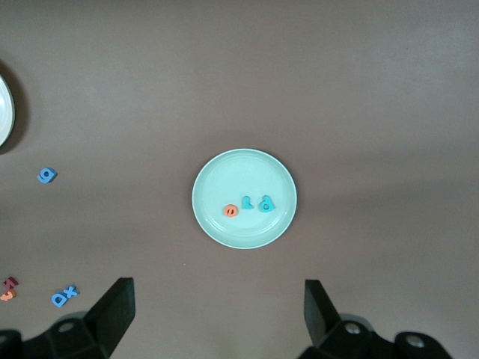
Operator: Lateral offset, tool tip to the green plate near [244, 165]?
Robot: right 2 centimeters
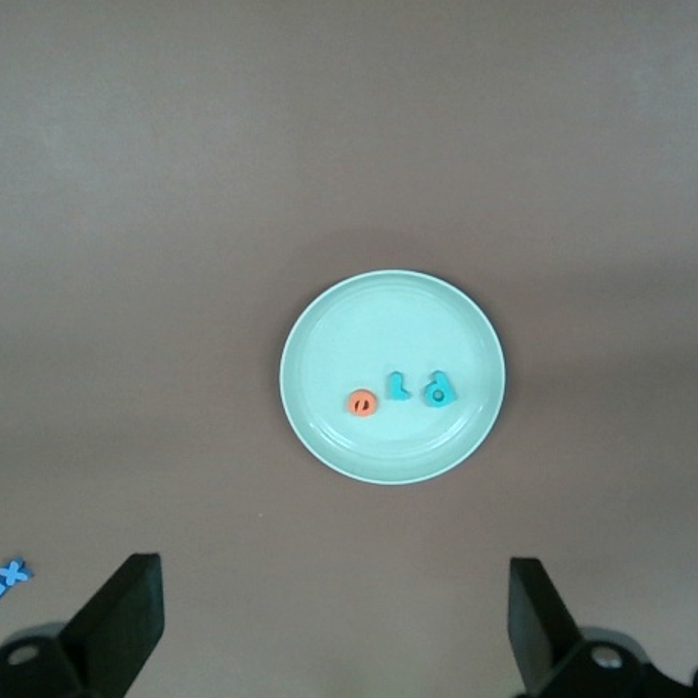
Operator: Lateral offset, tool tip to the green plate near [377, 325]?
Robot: right 1 centimeter
